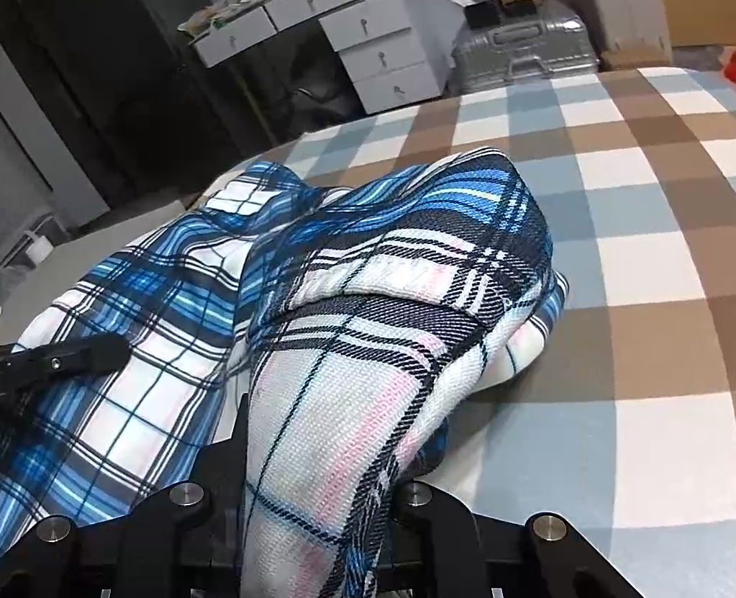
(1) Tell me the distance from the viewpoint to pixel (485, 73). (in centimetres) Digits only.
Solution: 121.1
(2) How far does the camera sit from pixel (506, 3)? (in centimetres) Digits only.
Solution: 128.6
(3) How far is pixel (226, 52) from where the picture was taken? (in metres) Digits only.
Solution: 1.544
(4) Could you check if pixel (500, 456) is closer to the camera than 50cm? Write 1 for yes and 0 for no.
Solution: 1
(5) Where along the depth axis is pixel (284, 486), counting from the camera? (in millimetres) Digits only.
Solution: 76
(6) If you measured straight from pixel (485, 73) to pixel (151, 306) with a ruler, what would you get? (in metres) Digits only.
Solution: 1.312
